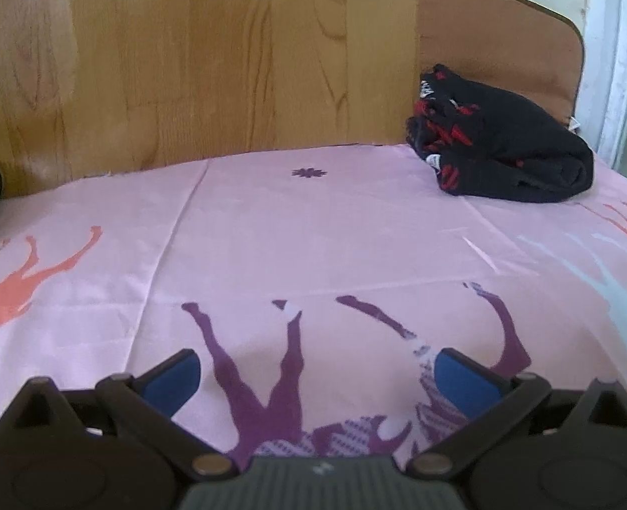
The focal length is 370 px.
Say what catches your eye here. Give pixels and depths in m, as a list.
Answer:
- pink bedsheet (313, 247): 0.243 m

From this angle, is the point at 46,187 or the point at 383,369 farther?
the point at 46,187

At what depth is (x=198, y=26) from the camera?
1.130ft

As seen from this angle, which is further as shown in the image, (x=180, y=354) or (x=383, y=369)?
(x=383, y=369)

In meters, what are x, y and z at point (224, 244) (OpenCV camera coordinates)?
(-0.060, -0.007, 0.248)

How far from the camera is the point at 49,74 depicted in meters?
0.32

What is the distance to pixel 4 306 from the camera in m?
0.19

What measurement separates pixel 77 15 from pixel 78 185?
20.4 centimetres

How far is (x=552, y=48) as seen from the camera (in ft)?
1.39

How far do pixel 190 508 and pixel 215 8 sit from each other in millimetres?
434

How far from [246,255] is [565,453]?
0.21 metres

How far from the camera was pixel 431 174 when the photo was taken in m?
0.36

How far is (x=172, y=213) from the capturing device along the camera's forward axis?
29.0 centimetres

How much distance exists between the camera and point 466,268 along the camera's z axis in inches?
8.65

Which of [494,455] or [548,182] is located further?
[548,182]

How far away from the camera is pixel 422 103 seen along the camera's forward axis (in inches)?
13.65

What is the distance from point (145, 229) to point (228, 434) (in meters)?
0.19

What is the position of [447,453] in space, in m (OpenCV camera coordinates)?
(0.025, 0.037, 0.060)
